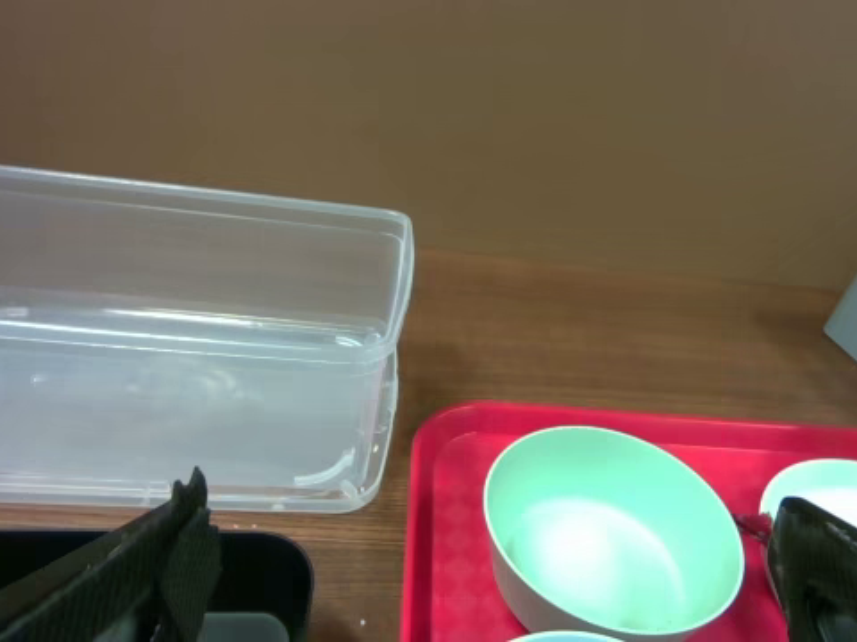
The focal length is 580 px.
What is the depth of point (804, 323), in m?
0.59
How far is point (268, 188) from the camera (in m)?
0.58
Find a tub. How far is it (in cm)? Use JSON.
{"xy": [156, 339], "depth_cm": 24.3}
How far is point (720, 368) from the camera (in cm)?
49.3
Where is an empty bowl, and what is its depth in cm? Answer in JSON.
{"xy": [615, 532], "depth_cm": 31.5}
